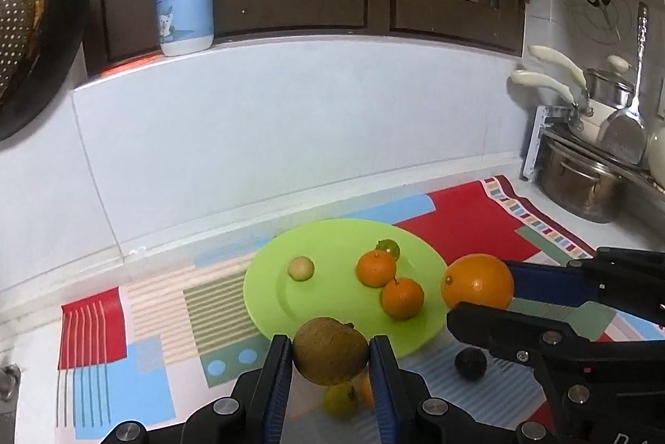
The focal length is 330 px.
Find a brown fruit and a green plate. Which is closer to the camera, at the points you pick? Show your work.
Brown fruit: at (328, 350), depth ≈ 11.2 cm
Green plate: at (281, 304), depth ≈ 32.6 cm
Depths: 11.2 < 32.6
Closer to the camera: brown fruit
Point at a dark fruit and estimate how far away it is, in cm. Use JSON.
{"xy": [469, 362], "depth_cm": 25.4}
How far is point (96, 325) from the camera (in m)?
0.30
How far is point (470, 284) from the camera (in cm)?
12.8
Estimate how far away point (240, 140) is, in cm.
33.6
